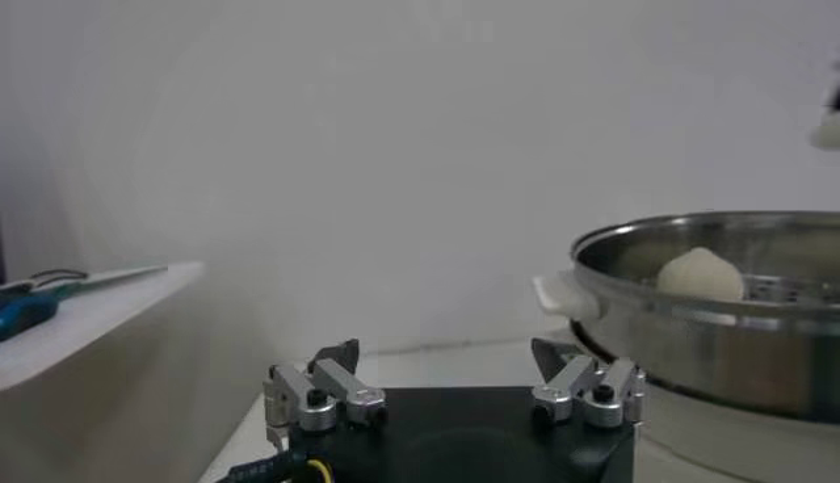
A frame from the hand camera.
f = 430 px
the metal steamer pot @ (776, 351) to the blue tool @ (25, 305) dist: 60 cm
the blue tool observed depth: 41 cm
